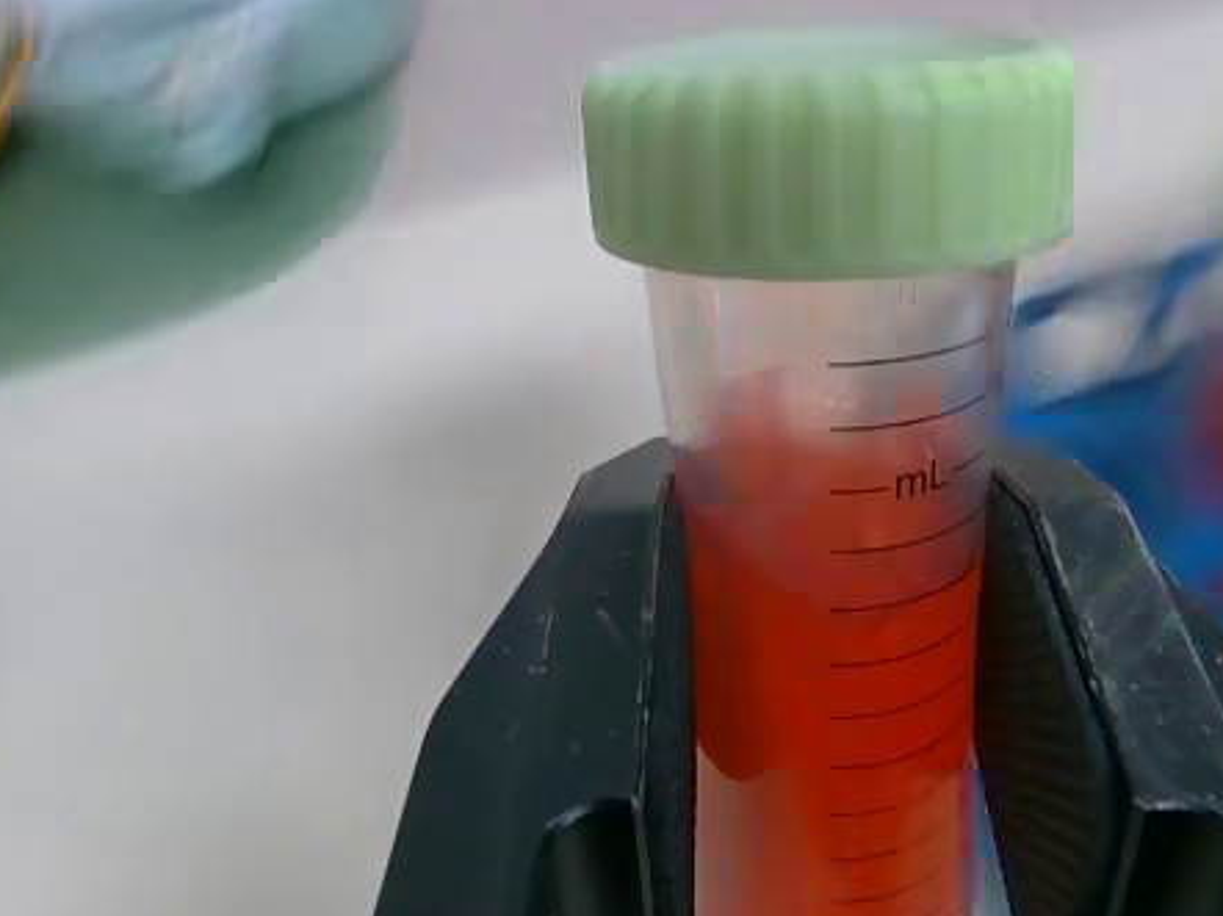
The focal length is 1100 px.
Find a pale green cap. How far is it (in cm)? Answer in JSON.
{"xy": [834, 150], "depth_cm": 6.4}
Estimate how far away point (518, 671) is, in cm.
6.6
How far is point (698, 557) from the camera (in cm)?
8.3
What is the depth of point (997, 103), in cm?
6.5
